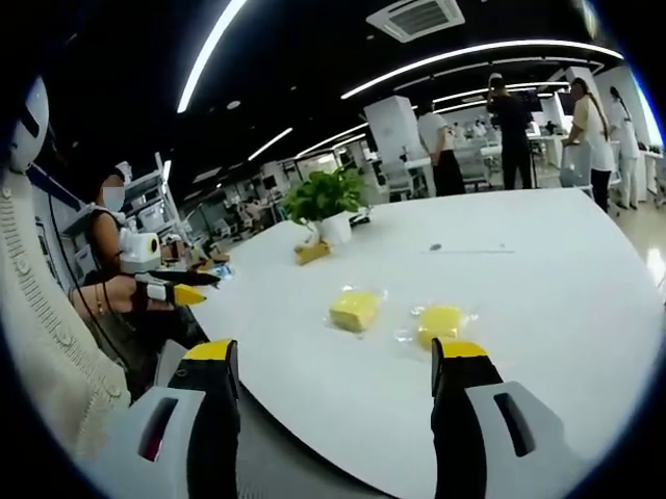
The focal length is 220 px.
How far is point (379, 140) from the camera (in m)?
5.142
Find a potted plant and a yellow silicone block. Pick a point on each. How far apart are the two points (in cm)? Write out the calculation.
Potted plant: pixel (323, 202), depth ≈ 80.6 cm
Yellow silicone block: pixel (355, 309), depth ≈ 43.3 cm
Gap in the image plane ≈ 30.4 cm
Depth gap = 80.6 - 43.3 = 37.3 cm
Straight-line distance = sqrt(gap in the image plane^2 + depth gap^2) = sqrt(30.4^2 + 37.3^2) = 48.1 cm
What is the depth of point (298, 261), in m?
0.942
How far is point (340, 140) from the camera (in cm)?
542.8
